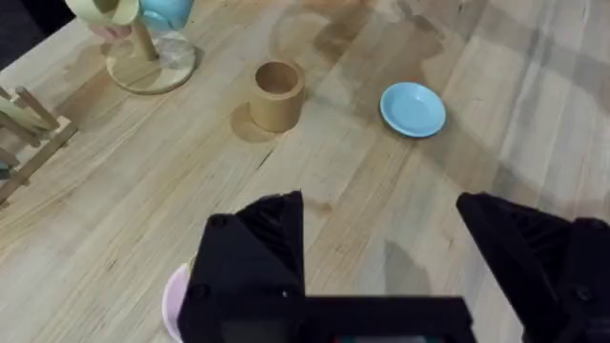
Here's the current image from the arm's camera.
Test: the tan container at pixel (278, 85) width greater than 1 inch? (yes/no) Yes.
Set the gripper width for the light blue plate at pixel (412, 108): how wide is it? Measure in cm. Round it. About 8 centimetres, judging by the image.
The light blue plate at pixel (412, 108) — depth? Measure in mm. 421 millimetres.
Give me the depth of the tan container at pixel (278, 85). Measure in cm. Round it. Around 39 centimetres.
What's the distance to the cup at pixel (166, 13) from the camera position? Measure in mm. Looks like 328 millimetres.
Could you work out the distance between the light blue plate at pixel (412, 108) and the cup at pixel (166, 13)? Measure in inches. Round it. Around 11 inches, point to point.
